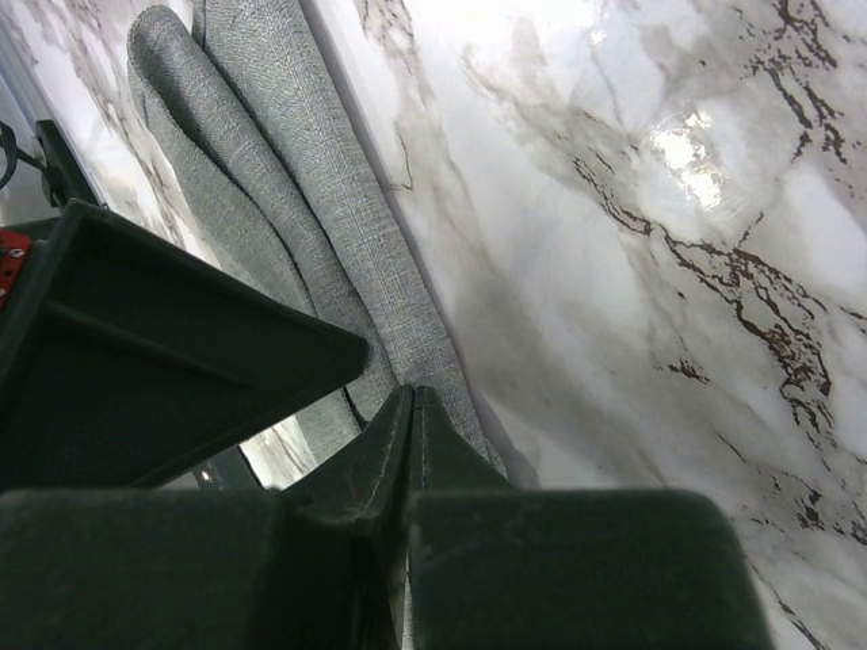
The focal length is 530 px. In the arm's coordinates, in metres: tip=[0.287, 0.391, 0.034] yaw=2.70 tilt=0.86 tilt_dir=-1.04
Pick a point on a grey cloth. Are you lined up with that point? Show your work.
Grey cloth: at (236, 98)
Where the gripper would land if lowered vertically: (455, 376)
Offset right in the picture ≈ -0.073 m
Offset up in the picture ≈ 0.077 m
Picture right, in the arm's axes = (cos(yaw), sin(yaw)) = (cos(2.70), sin(2.70)) = (-0.904, 0.427)
Picture up, in the arm's axes = (-sin(yaw), cos(yaw)) = (-0.427, -0.904)
Move = offset right * picture right + offset up * picture up = -0.073 * (-0.904, 0.427) + 0.077 * (-0.427, -0.904) = (0.033, -0.101) m
Goal = tip + move = (0.287, 0.391) + (0.033, -0.101) = (0.320, 0.290) m
Length of the move = sqrt(0.033^2 + (-0.101)^2) = 0.106 m
Lined up (within 0.02 m)? 0.106 >= 0.02, so no
